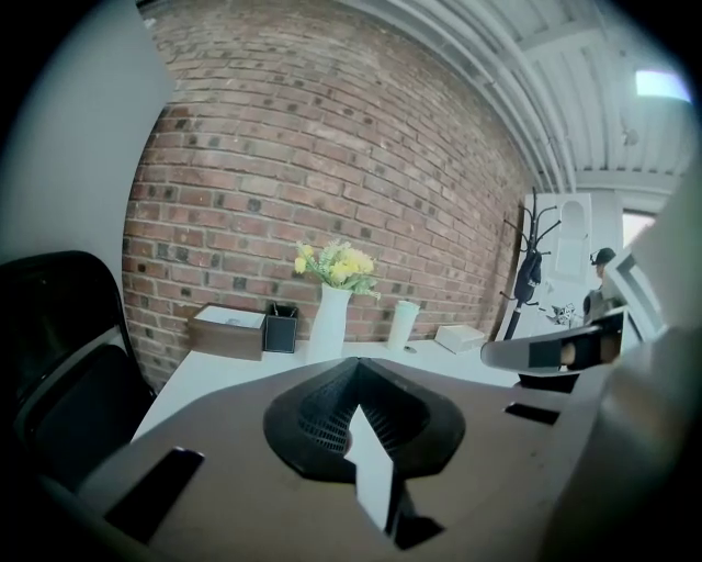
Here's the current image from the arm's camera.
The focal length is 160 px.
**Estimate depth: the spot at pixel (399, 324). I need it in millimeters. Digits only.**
573

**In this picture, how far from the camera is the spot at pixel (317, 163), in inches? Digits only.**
17.6

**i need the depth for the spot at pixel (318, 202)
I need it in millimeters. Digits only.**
477

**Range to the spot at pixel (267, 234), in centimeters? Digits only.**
44.5

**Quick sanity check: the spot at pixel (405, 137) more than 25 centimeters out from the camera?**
Yes

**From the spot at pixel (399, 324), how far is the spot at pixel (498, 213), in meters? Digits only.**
1.039

